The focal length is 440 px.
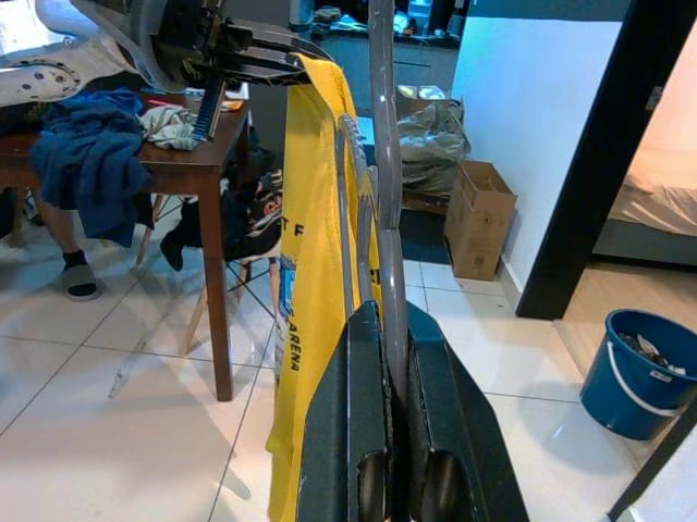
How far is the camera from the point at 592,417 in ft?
4.10

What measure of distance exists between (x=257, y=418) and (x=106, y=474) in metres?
0.35

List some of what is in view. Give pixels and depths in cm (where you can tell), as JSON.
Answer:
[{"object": "table", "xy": [208, 175], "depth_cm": 88.3}, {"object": "hanger", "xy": [381, 109]}, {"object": "shirt", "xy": [310, 218]}]

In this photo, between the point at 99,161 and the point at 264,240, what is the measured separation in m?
0.36

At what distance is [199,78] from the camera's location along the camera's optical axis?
294 mm

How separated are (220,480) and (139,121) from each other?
822mm

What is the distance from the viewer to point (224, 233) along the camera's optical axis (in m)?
1.01

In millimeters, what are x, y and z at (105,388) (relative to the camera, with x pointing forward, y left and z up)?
(1185, 647, -354)

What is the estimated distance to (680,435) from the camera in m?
0.84

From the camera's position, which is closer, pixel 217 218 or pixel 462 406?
pixel 462 406

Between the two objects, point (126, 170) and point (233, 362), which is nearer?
point (126, 170)

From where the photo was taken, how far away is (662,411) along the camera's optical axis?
3.780ft

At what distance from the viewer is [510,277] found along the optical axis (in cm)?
167.3

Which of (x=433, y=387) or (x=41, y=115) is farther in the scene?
(x=41, y=115)

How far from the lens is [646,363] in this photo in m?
1.11

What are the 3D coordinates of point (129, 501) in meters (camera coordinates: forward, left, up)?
(0.937, 0.460, -0.520)

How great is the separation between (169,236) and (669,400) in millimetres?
1362

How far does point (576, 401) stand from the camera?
1.29 metres
